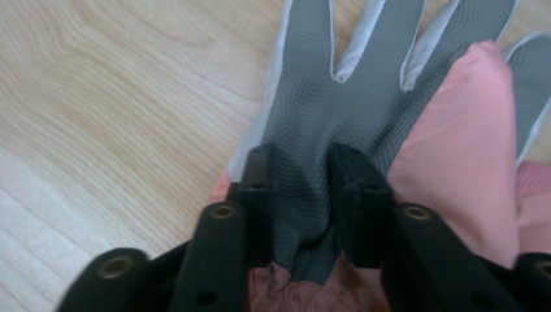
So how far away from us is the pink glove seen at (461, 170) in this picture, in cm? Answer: 9.2 centimetres.
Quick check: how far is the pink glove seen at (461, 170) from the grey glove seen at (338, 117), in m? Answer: 0.044 metres.
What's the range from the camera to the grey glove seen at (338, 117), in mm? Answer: 98 millimetres.
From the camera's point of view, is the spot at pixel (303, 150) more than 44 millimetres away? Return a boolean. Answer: True
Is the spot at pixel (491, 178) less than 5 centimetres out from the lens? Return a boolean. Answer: False
